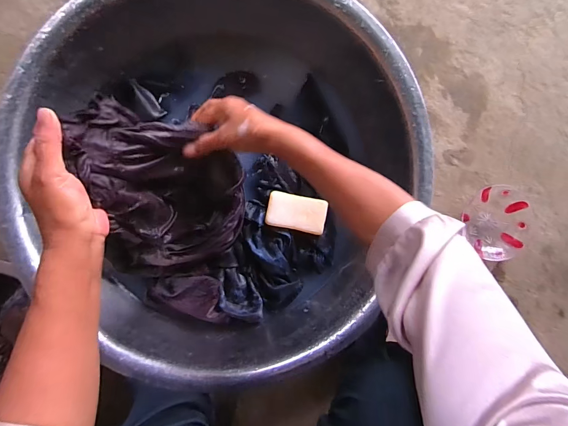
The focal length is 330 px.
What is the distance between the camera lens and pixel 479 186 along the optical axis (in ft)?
2.25

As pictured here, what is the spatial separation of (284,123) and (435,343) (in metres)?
0.28

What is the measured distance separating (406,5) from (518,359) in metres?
0.72

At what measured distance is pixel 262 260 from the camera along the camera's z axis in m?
0.60

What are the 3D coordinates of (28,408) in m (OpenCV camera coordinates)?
(-0.217, 0.166, 0.287)

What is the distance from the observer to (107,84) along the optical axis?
59.8 cm

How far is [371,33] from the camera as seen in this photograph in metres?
0.49

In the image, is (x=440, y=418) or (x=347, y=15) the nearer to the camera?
(x=440, y=418)

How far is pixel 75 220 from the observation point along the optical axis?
0.32 metres

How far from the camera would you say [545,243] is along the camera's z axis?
682 mm

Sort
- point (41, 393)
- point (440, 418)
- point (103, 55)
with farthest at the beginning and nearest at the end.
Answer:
point (103, 55) > point (41, 393) > point (440, 418)

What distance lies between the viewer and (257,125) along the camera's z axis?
1.295 ft

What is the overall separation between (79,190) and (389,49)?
1.488 feet

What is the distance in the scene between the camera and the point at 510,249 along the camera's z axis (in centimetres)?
66.1

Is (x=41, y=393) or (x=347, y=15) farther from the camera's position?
(x=347, y=15)

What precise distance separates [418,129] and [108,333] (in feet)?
1.89

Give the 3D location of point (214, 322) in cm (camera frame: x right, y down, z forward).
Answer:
(-12.6, 20.1, 60.7)

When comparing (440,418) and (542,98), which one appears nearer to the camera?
(440,418)

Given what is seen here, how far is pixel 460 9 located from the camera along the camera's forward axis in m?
0.66

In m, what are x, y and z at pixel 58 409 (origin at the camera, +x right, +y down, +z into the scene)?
(-0.200, 0.174, 0.299)

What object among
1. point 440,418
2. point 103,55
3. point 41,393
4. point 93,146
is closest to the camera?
point 440,418

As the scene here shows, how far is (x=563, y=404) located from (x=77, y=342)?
0.39 m

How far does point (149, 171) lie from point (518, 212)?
27.10 inches
